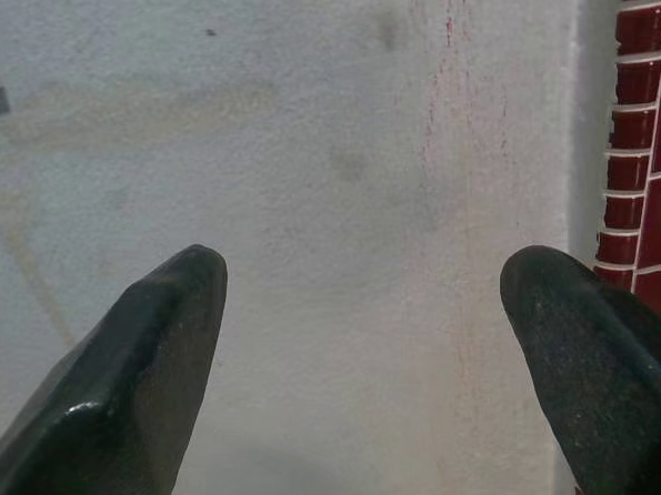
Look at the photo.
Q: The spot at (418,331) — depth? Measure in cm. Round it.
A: approximately 29 cm
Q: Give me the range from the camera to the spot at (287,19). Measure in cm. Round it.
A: approximately 20 cm
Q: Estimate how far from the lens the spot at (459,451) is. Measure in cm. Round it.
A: approximately 34 cm
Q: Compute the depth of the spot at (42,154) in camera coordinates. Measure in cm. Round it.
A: approximately 23 cm
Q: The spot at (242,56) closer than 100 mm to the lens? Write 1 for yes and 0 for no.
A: 0
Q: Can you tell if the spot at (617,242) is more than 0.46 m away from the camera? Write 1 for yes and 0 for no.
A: 0
